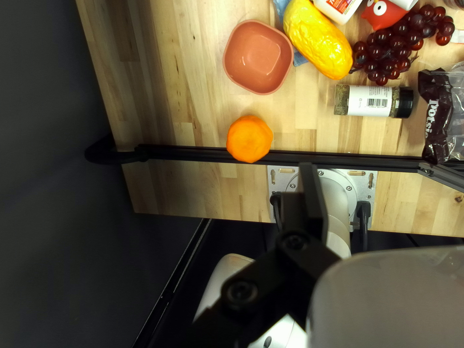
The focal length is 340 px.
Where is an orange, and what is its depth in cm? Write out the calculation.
Location: (249, 138)
Edges: (242, 161), (256, 116)
Span in the image = √((256 − 242)² + (161 − 116)²) = 47 px
True span ≈ 7.3 cm
Distance = focal length × true span ÷ span in the image = 340 × 7.3 ÷ 47 = 52.8 cm
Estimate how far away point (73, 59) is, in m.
0.559
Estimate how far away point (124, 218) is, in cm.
71.3
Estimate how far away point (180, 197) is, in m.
0.670
